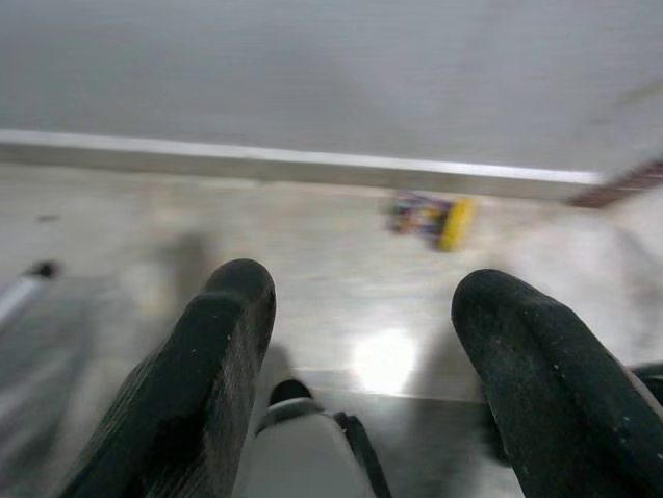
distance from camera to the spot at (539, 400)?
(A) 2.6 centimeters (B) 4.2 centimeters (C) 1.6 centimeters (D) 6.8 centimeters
(D)
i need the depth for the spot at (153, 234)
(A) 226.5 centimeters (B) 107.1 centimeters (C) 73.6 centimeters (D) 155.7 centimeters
(C)
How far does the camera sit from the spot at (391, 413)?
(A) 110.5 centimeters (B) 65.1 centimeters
(B)
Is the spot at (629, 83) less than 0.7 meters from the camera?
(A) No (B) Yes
(B)
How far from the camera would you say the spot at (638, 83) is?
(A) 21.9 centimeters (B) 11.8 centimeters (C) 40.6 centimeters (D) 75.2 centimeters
(C)
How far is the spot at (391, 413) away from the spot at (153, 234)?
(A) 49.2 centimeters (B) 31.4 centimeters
(A)
